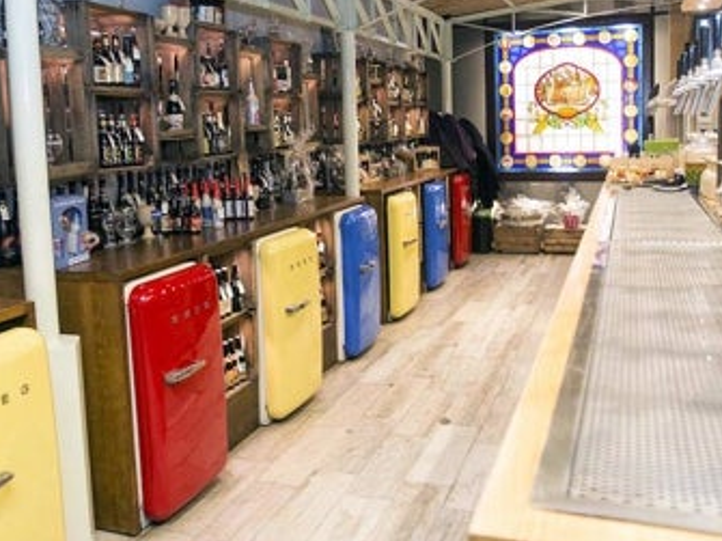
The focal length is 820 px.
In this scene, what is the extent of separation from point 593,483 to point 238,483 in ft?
9.51

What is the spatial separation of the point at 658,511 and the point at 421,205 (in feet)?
21.9

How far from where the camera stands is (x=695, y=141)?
5.78 metres

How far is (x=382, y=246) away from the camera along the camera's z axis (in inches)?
251

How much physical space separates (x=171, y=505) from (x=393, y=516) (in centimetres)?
90

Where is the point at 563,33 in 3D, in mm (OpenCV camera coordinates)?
(2599, -3054, 10513)

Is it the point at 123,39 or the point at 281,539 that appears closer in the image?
the point at 281,539

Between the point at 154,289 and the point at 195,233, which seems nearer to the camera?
the point at 154,289

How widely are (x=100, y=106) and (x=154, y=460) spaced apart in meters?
1.73

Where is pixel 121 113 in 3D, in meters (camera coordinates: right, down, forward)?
(-1.17, -0.77, 3.93)

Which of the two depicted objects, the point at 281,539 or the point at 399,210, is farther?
the point at 399,210

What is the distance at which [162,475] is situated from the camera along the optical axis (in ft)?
10.7

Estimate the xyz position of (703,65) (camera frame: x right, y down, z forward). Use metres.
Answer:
(1.36, -0.82, 3.28)

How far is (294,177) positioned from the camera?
5.62 meters

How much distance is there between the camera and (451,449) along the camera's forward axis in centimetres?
406

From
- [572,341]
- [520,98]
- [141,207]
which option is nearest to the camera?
[572,341]

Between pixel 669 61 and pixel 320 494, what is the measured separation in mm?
8474

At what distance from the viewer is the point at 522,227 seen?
962 cm

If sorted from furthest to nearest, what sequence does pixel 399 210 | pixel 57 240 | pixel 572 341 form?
1. pixel 399 210
2. pixel 57 240
3. pixel 572 341

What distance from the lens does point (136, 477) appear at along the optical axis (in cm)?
323

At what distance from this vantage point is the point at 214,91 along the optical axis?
4.48 m

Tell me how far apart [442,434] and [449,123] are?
19.7 ft

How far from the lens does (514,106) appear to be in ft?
35.6
